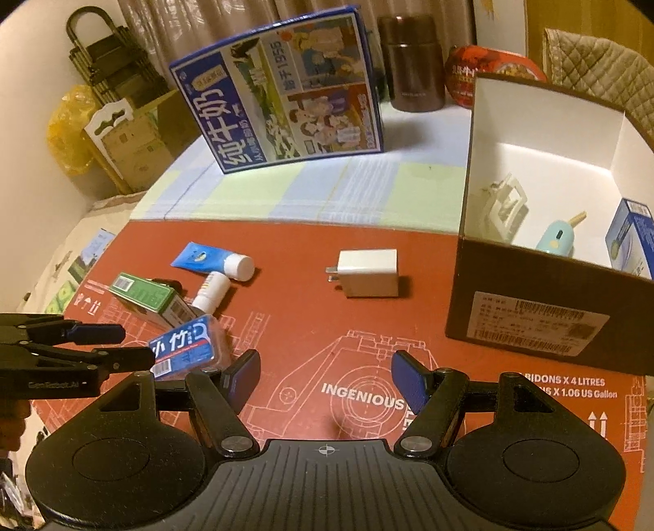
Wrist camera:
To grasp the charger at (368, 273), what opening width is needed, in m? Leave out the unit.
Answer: 0.054
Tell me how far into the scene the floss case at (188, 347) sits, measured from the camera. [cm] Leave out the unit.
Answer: 25.5
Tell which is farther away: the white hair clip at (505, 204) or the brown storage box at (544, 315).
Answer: white hair clip
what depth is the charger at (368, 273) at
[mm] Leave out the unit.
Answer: 254
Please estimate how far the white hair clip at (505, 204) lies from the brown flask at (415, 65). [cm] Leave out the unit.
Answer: 33.3
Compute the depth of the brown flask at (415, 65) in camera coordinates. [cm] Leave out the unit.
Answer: 41.8
